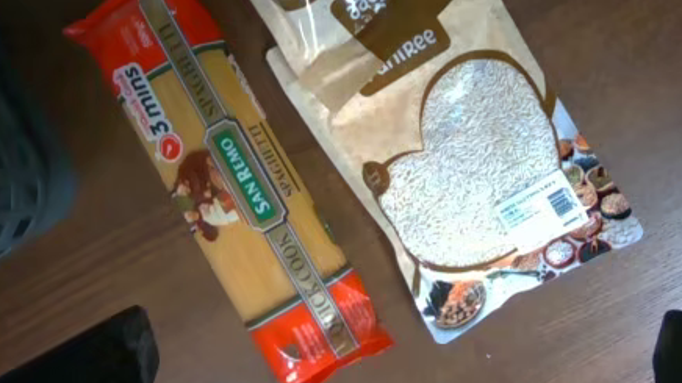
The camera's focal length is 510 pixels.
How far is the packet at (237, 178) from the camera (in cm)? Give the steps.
Physical size: about 7.9 cm
Endpoints: (181, 212), (282, 152)
Size in pixels = sqrt((282 - 181)^2 + (212 - 152)^2) = 117 px
Distance = focal length * physical size / size in pixels = 510 * 7.9 / 117 = 34.4 cm
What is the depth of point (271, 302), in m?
0.340
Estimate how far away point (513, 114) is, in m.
0.332
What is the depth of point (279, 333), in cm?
33.7
